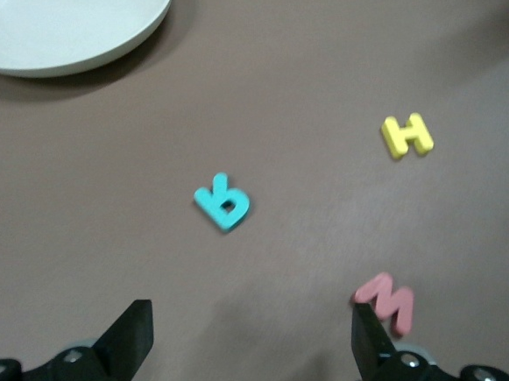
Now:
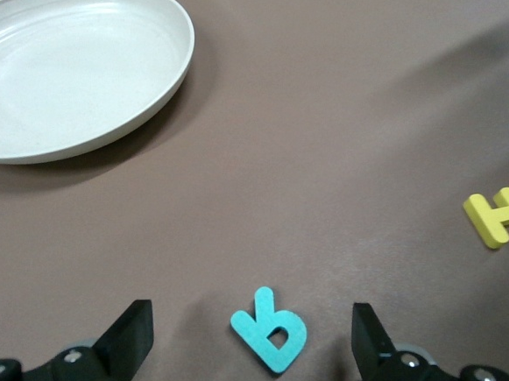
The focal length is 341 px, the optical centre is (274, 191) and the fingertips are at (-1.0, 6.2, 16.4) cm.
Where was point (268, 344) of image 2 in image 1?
[220, 209]
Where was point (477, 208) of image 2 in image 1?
[389, 128]
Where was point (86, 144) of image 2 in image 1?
[82, 63]
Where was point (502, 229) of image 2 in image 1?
[404, 143]
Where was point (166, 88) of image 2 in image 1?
[152, 19]
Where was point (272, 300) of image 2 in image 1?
[226, 182]
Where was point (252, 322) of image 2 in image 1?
[210, 195]
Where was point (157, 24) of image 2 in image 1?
out of view
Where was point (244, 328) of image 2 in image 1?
[204, 199]
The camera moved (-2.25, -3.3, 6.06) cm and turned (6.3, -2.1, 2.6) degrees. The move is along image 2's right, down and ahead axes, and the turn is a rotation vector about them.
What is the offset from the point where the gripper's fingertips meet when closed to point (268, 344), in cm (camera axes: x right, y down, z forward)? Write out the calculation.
Same point in image 1: (220, 209)
Lens distortion: small
With the camera's turn undone = (220, 209) rotated by (-6.3, 2.1, -2.6) degrees = (234, 249)
Parallax in y = 249 - 344 = -95 px
Pixels from centre = 249 - 191 = 58 px
Depth = (focal length · move down - pixels from centre · move ahead) / parallax = (341 · (-3.3) - 58 · 6.06) / (-95) = (-1125.3 - 351.48) / (-95) = -1476.78 / (-95) = 15.5 cm
Right of the camera = (x - centre x) · depth / focal length = (268 - 274) · 15.5 / 341 = -0.3 cm
Down from the camera = (y - centre y) · depth / focal length = (344 - 191) · 15.5 / 341 = 7.0 cm
Offset = (right, down, depth) - fingertips = (-0.3, 7.0, 15.5) - (-1.0, 6.2, 16.4) = (0.7, 0.8, -0.9) cm
Between the fingers? yes
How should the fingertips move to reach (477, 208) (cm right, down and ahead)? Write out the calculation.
Same point in image 1: (389, 128)
Lens distortion: small
With the camera's turn undone = (389, 128) rotated by (-6.3, 2.1, -2.6) degrees = (399, 160)
Parallax in x = 399 - 477 = -78 px
Pixels from centre = 399 - 274 = 125 px
Depth = (focal length · move right - pixels from centre · move ahead) / parallax = (341 · (-2.25) - 125 · 6.06) / (-78) = (-767.25 - 757.5) / (-78) = -1524.75 / (-78) = 19.5 cm
Right of the camera ≈ 11.8 cm
Down from the camera ≈ 1.0 cm
Offset = (right, down, depth) - fingertips = (11.8, 1.0, 19.5) - (-1.0, 6.2, 16.4) = (12.8, -5.2, 3.1) cm
Between the fingers? no
